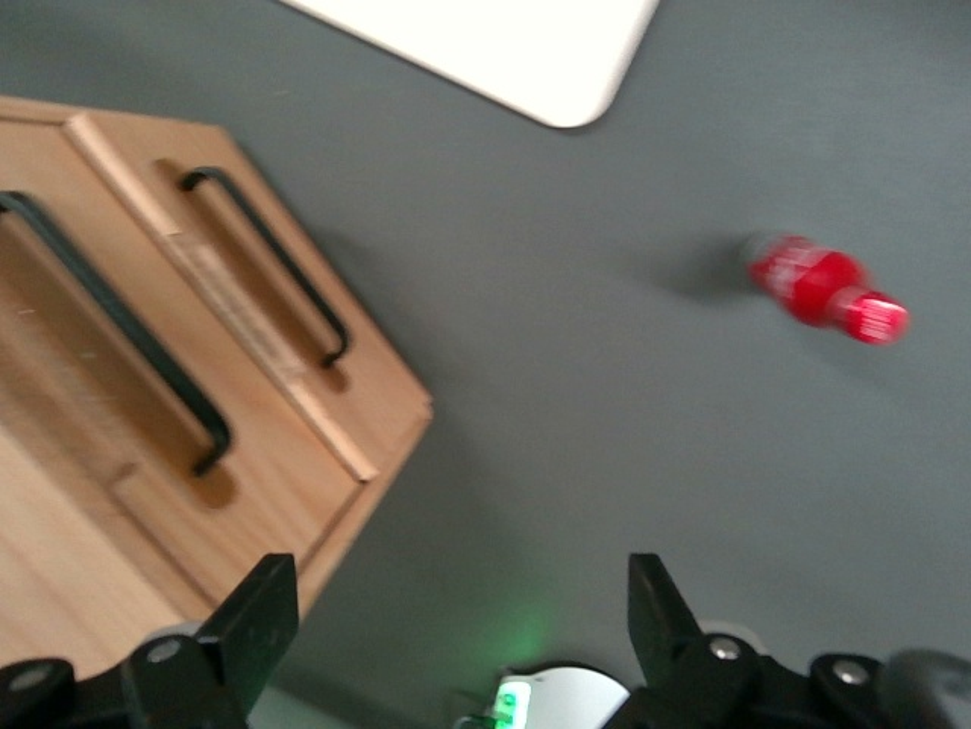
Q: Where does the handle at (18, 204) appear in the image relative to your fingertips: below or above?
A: above
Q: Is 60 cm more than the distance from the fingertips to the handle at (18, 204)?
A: yep
